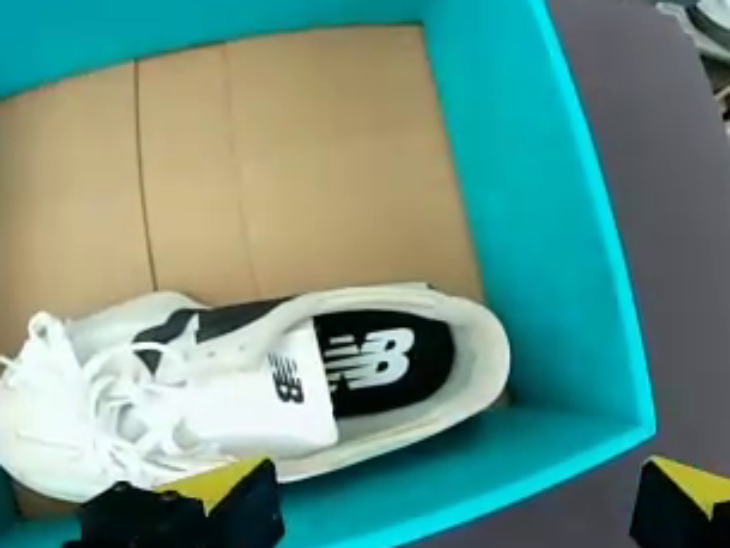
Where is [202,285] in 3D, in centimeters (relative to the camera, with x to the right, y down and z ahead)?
(-10.1, 0.7, 30.0)

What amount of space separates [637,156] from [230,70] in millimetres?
335

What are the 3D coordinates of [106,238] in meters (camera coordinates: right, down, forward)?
(-0.167, -0.023, 0.292)

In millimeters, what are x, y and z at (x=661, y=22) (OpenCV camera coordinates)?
(298, -271, 414)

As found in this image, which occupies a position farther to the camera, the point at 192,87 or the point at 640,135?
the point at 640,135

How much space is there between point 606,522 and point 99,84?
49.4 cm

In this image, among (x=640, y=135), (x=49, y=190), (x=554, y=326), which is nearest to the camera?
(x=554, y=326)

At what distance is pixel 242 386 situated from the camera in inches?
8.14

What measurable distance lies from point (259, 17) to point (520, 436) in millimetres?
303

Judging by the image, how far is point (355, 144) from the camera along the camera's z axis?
32.7 cm

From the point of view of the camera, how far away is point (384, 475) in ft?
0.77

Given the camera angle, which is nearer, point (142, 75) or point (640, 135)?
point (142, 75)

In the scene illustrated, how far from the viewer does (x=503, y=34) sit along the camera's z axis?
24.3 centimetres

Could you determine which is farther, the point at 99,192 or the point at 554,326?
the point at 99,192

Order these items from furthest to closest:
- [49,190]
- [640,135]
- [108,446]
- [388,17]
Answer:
[640,135], [388,17], [49,190], [108,446]

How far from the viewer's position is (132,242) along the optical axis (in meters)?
0.29

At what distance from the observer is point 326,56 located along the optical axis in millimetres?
331

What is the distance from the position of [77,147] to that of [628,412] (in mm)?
362

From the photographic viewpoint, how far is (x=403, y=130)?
0.34m

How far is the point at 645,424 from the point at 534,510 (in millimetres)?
160

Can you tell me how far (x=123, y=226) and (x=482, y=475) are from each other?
25.3 centimetres

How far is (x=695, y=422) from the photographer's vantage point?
0.35 meters

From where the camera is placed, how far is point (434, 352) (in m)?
0.27
